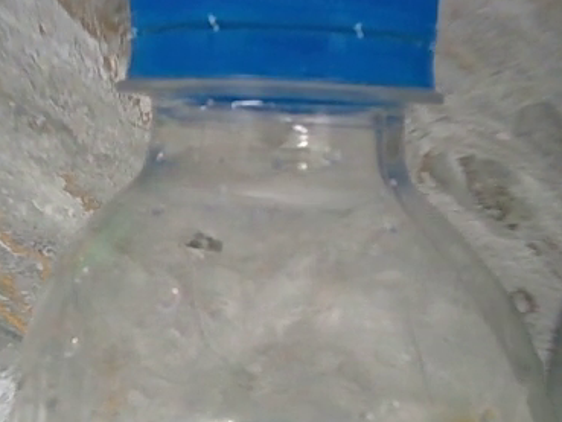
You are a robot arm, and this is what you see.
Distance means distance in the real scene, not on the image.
Straight-line distance, the spot at pixel x=35, y=131 to the spot at pixel x=517, y=34? -> 20 centimeters.
The spot at pixel x=3, y=54 — depth? -> 22 centimeters.
Less than 15 centimeters between the lens and the spot at pixel x=437, y=163? Return a boolean. -> False
What's the range from the camera to the spot at pixel x=517, y=34? -> 26 centimeters.
Which is closer to where the photo was taken from, the spot at pixel x=35, y=131 or the spot at pixel x=469, y=239? -> The spot at pixel x=35, y=131.
Guess how far the spot at pixel x=471, y=78 is from the lens. -> 26 centimeters.
